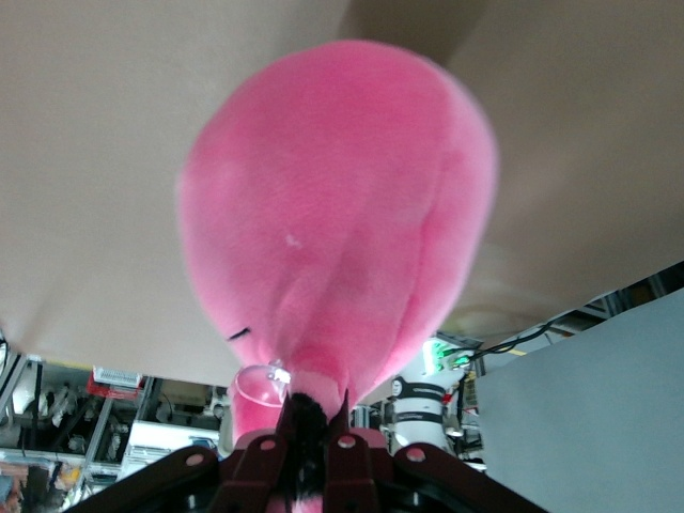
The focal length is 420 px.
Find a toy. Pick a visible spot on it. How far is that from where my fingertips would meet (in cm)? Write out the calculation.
Where the fingertips would meet: at (317, 408), depth ≈ 16.4 cm
Toy: at (336, 215), depth ≈ 13.2 cm
Ahead = object depth - fingertip depth = 13.2 - 16.4 = -3.2 cm
Right of the fingertips ≈ 0.8 cm
Down from the fingertips ≈ -7.3 cm
Straight-line distance = √(ahead² + right² + down²) = √((-3.2)² + 0.8² + (-7.3)²) = 8.0 cm
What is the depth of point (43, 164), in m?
0.585
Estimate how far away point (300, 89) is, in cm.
14.7
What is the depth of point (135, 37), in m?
0.427
